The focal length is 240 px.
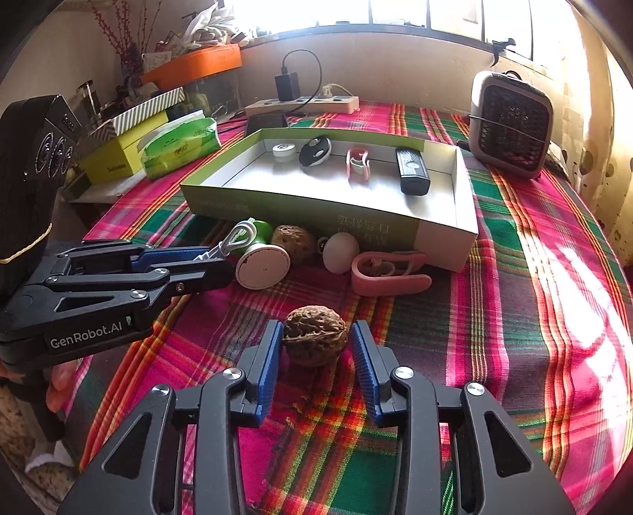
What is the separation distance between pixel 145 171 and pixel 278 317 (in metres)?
0.345

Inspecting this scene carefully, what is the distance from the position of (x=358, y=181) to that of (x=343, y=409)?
0.198m

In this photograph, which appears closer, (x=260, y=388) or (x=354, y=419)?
(x=260, y=388)

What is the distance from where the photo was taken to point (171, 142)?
1.017 ft

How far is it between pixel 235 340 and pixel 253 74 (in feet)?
2.355

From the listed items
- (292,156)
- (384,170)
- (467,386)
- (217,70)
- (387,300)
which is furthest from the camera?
(217,70)

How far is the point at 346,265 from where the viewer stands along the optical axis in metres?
0.146

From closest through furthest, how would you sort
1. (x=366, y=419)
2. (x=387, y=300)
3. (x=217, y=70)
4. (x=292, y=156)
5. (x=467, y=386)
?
1. (x=467, y=386)
2. (x=366, y=419)
3. (x=387, y=300)
4. (x=292, y=156)
5. (x=217, y=70)

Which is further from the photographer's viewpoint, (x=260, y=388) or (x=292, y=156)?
(x=292, y=156)

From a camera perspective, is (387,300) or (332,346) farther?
(387,300)

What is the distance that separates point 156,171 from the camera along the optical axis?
0.993 ft

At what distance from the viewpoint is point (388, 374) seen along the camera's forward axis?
7.8cm

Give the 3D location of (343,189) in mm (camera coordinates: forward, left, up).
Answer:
(218, -27, 71)

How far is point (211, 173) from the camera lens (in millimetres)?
226

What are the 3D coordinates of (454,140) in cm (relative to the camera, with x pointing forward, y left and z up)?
(30.6, -22.4, 20.0)

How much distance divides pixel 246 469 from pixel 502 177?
0.370 metres

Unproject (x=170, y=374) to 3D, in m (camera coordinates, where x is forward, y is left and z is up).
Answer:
(0.118, 0.088, -0.066)

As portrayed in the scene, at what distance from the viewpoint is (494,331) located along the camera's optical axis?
0.115 metres

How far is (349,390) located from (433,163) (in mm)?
237

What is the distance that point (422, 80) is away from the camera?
16.43 inches

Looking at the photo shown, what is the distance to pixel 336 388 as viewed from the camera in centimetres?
11.0

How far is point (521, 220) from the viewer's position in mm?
172

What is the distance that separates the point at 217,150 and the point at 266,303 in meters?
0.315
